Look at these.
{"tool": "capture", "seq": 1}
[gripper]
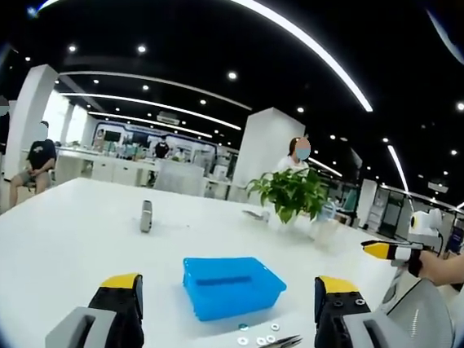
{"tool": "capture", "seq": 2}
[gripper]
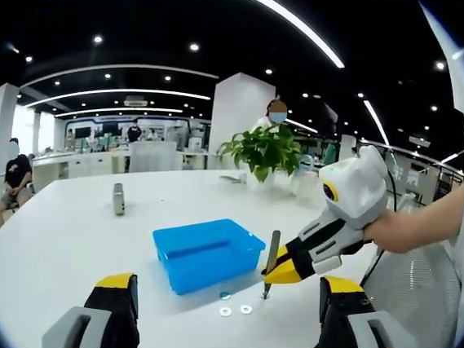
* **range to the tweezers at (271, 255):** 0.6 feet
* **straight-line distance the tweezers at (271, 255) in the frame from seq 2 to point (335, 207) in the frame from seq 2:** 0.3 feet
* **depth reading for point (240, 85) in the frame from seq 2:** 8.9 feet
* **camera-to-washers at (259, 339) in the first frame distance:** 0.5 feet
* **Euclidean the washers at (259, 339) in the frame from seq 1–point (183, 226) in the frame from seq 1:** 1.5 feet
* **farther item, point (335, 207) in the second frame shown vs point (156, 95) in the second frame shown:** Point (156, 95) in the second frame shown
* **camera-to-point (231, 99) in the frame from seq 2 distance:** 9.5 feet
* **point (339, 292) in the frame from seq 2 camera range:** 0.2 feet
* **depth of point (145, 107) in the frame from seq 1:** 14.7 feet
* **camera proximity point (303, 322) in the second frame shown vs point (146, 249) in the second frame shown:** Point (303, 322) in the second frame shown
